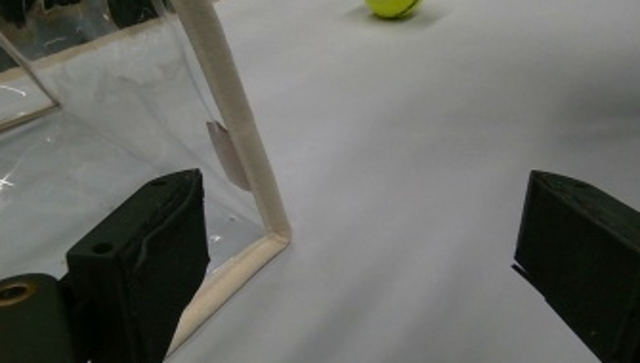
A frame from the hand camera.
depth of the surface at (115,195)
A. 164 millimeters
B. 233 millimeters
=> B. 233 millimeters
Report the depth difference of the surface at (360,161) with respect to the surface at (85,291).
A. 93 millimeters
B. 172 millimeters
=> B. 172 millimeters
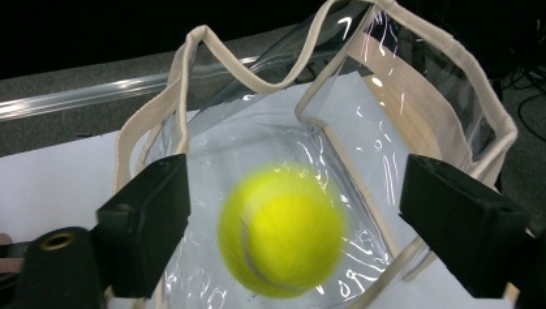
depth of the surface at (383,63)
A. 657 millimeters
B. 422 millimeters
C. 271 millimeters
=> C. 271 millimeters
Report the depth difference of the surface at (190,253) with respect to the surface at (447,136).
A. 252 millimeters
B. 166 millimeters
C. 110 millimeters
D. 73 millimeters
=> D. 73 millimeters
